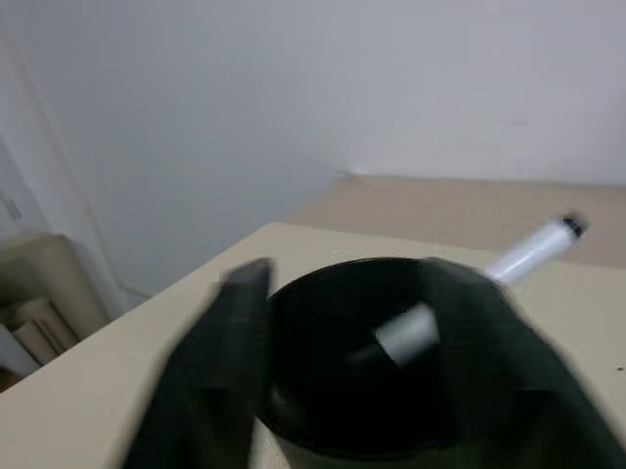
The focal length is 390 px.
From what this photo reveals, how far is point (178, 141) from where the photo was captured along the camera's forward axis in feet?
2.727

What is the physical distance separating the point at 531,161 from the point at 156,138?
736mm

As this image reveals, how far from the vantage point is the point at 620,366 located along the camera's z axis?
0.755ft

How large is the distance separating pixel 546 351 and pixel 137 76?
919mm

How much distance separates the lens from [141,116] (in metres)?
0.851

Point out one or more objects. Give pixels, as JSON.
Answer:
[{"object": "white marker", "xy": [533, 250]}]

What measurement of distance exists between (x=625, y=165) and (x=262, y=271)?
1.777 feet

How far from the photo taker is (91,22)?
0.801m

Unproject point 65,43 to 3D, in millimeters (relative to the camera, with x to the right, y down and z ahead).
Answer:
(-557, -434, 861)

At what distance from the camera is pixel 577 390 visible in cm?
6.2

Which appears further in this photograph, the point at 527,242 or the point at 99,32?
the point at 99,32

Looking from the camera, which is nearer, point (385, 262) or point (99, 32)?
point (385, 262)

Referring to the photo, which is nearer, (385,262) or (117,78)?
(385,262)

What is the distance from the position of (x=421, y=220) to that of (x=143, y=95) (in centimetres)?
66.8

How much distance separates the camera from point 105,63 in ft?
2.730

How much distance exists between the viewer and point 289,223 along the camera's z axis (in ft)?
1.751

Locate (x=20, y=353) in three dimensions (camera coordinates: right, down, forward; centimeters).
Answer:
(-77.2, 31.2, 100.8)

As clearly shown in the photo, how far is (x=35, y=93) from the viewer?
100.3 centimetres
